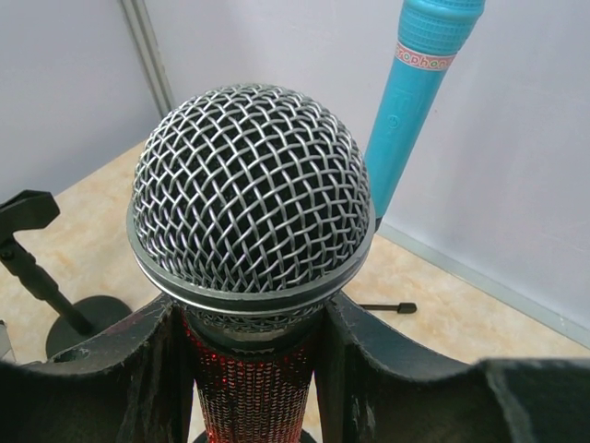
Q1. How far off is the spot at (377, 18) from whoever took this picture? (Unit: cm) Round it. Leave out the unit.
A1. 42

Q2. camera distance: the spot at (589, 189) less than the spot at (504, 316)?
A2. Yes.

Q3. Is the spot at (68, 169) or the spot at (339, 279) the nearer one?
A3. spot at (339, 279)

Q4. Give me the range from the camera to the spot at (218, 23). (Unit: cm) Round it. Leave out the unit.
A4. 58

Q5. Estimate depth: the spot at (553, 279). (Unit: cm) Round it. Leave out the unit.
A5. 47

